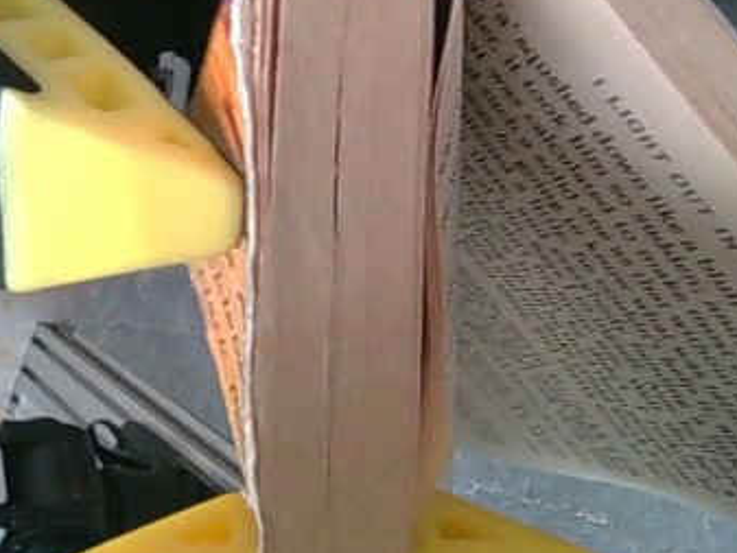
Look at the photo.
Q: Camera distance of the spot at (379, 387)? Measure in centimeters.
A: 7.0 cm.
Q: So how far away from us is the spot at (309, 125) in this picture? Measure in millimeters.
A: 69 mm.
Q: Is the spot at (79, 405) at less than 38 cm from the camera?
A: No.
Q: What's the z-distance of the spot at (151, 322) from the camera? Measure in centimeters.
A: 67.9 cm.
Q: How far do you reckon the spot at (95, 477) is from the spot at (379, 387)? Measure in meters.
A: 0.494 m.
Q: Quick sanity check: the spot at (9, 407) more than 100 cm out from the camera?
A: No.
